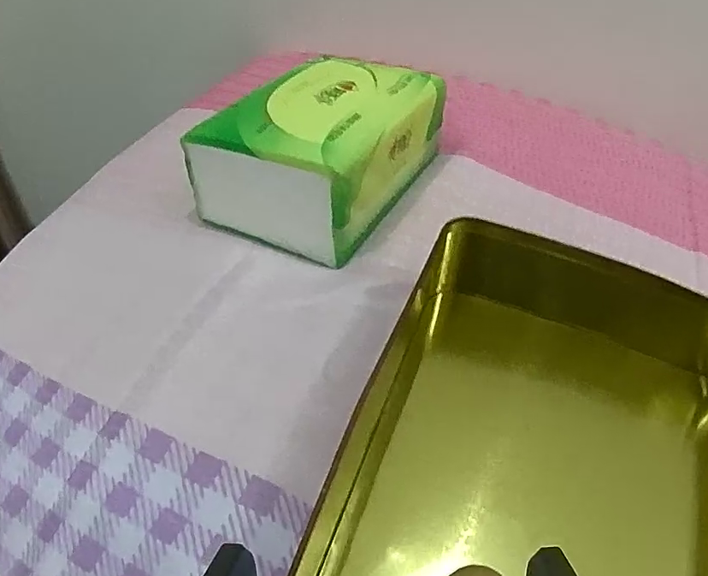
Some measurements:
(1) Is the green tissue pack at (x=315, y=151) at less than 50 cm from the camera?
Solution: Yes.
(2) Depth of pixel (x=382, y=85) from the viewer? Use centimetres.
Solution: 29.4 cm.
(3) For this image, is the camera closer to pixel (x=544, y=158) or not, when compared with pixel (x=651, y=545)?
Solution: No.
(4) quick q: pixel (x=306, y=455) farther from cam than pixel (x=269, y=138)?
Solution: No.
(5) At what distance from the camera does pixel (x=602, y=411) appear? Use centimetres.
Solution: 21.3 cm.
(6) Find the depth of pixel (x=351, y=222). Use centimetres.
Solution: 26.5 cm.
